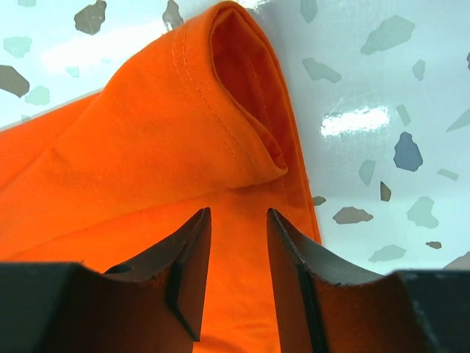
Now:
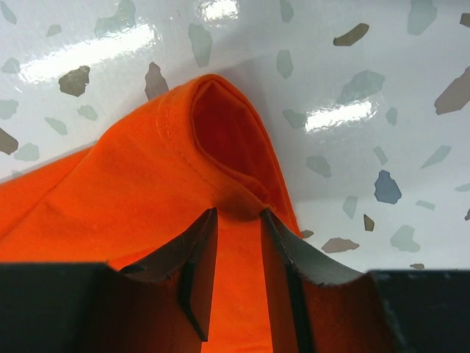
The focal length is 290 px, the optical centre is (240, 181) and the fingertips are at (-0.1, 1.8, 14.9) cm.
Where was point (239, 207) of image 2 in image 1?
[250, 163]
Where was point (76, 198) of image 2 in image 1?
[83, 147]
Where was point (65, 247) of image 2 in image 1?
[69, 200]
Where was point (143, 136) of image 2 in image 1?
[157, 75]
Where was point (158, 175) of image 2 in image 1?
[168, 124]
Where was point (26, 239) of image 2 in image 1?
[30, 186]
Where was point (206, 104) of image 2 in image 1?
[224, 42]
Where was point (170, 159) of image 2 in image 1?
[183, 104]
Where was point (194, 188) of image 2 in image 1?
[206, 139]
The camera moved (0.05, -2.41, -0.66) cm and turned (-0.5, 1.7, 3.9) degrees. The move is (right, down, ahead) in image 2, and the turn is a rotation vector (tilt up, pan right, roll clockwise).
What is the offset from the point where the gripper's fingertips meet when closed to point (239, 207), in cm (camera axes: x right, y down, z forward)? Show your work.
In image 1: (250, 163)
Lens distortion: small
With the camera's turn undone = (250, 163) rotated by (0.5, -1.7, -3.9) degrees = (240, 160)
Shift in y = 160 - 207 = -47 px
Pixels from centre = 160 - 181 = -21 px
Depth = (focal length * move down - pixels from centre * move ahead) / shift = (290 * (-2.41) - (-21) * (-0.66)) / (-47) = (-698.9 - 13.86) / (-47) = -712.76 / (-47) = 15.2 cm
Right of the camera = (x - centre x) * depth / focal length = (239 - 240) * 15.2 / 290 = -0.1 cm
Down from the camera = (y - centre y) * depth / focal length = (207 - 181) * 15.2 / 290 = 1.4 cm
From the fingertips = (right, down, depth) - fingertips = (-0.1, 1.4, 15.2) - (-0.1, 1.8, 14.9) = (0.0, -0.4, 0.3) cm
Between the fingers? yes
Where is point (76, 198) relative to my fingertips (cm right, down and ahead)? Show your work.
In image 1: (83, 147)
Lens distortion: small
With the camera's turn undone = (83, 147) rotated by (0.5, -1.7, -3.9) degrees = (69, 155)
Shift in y = 155 - 198 = -43 px
Pixels from centre = 155 - 181 = -26 px
Depth = (focal length * move down - pixels from centre * move ahead) / shift = (290 * (-2.41) - (-26) * (-0.66)) / (-43) = (-698.9 - 17.16) / (-43) = -716.06 / (-43) = 16.7 cm
Right of the camera ≈ -9.6 cm
Down from the camera ≈ 1.0 cm
From the fingertips = (right, down, depth) - fingertips = (-9.6, 1.0, 16.7) - (-0.1, 1.8, 14.9) = (-9.5, -0.8, 1.8) cm
Between the fingers? no
